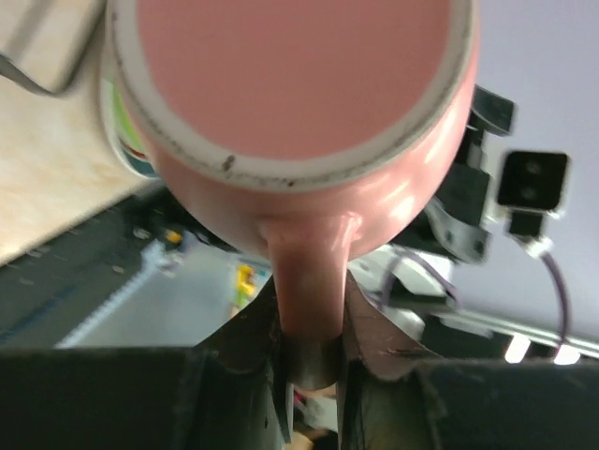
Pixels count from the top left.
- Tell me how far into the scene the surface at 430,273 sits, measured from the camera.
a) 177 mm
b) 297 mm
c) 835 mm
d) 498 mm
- d
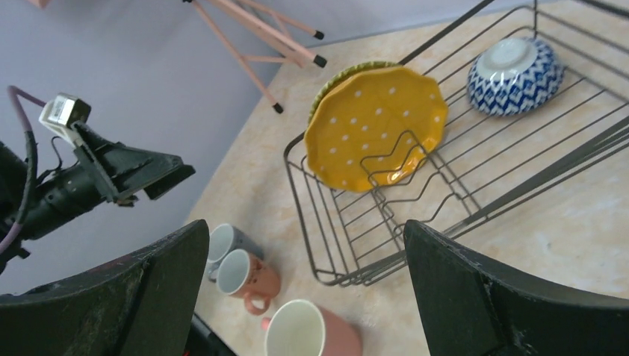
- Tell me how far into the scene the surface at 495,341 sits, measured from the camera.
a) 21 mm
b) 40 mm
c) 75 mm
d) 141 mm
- c
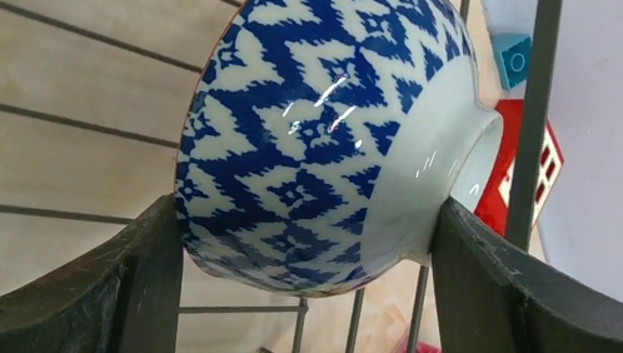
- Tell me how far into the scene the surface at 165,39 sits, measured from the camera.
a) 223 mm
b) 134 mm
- a
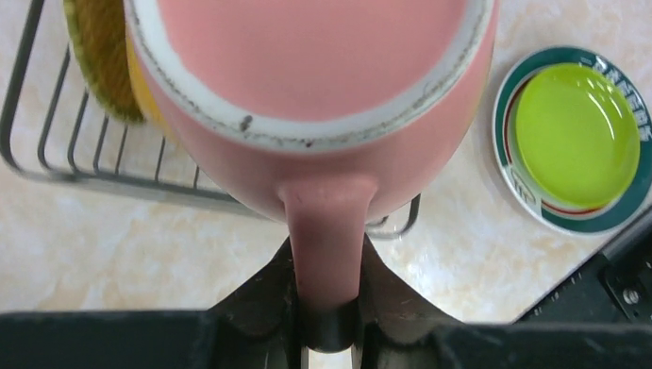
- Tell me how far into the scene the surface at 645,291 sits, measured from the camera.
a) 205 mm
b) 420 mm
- b
